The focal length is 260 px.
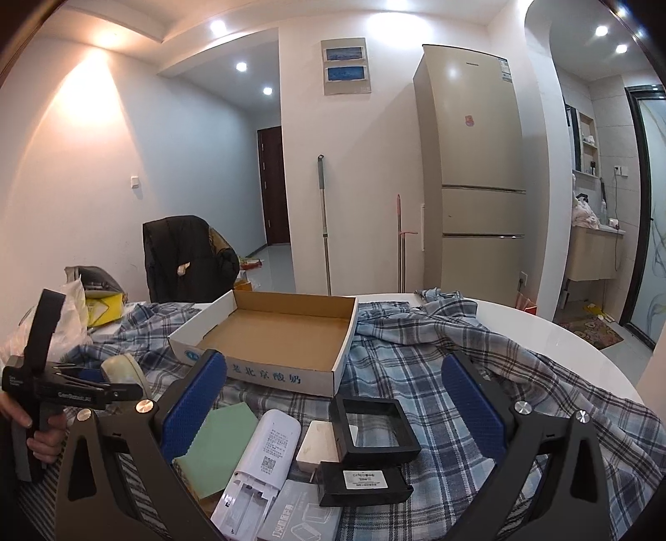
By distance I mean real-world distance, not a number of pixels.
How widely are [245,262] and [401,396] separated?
3295 millimetres

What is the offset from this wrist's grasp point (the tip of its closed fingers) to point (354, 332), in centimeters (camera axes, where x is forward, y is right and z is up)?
(26.0, 3.4, -4.7)

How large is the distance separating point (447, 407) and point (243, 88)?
3711mm

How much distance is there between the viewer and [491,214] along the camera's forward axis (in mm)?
1110

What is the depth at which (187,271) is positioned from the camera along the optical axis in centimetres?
137.0

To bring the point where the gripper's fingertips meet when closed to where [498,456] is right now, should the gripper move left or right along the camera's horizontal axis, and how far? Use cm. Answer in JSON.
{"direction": "right", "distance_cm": 5.1}

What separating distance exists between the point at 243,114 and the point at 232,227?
1.953 metres

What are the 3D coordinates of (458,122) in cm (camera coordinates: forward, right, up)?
(97.9, 62.5, 76.7)

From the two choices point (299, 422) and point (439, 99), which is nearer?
point (299, 422)

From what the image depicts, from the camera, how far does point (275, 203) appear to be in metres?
4.313

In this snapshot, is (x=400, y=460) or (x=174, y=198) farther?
(x=174, y=198)

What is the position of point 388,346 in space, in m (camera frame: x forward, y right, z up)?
(0.351, 0.081, -0.097)

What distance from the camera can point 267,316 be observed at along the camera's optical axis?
0.434m

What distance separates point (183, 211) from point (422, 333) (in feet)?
8.663

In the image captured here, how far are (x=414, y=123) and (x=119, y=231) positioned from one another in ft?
7.435

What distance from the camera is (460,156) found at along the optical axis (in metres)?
1.041

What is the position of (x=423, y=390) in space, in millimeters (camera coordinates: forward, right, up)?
(261, 105, -129)

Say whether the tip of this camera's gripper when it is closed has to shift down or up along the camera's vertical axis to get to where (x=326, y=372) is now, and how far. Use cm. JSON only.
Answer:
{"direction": "down", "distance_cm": 5.8}

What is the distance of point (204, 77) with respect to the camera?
1925 millimetres

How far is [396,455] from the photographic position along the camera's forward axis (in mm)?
165

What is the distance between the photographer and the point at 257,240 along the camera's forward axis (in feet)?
13.760

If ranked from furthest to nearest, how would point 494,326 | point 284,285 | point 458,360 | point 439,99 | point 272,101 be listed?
point 272,101, point 284,285, point 439,99, point 494,326, point 458,360

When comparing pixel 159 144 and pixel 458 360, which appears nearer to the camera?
pixel 458 360

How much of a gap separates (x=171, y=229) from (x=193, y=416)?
160.2 cm

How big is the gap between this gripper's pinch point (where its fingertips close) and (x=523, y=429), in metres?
0.097

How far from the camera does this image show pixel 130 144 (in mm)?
1377

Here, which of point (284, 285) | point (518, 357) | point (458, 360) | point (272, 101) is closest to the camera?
point (458, 360)
